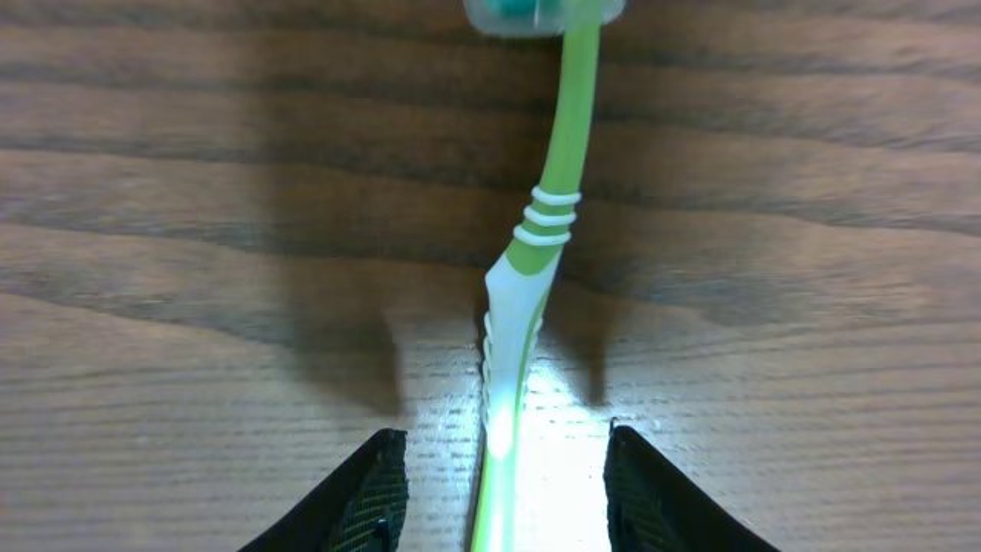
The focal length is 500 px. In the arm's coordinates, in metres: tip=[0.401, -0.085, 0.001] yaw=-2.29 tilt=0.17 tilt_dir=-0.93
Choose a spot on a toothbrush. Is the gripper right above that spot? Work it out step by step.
Toothbrush: pixel (518, 278)
Where the gripper would land: (489, 451)
Error right in the image ≈ 0.005 m
Error up in the image ≈ 0.036 m
Image right, in the arm's axes = (cos(yaw), sin(yaw)) = (cos(-2.29), sin(-2.29)) = (-0.659, -0.752)
Image up, in the arm's axes = (-sin(yaw), cos(yaw)) = (0.752, -0.659)
Move = error right × image right + error up × image up = 0.005 × (-0.659, -0.752) + 0.036 × (0.752, -0.659) = (0.024, -0.027) m
New position = tip + move = (0.401, -0.085) + (0.024, -0.027) = (0.425, -0.112) m
Length of the move = √(0.024² + (-0.027)²) = 0.036 m
Lined up (within 0.02 m)? 0.036 ≥ 0.02, so no
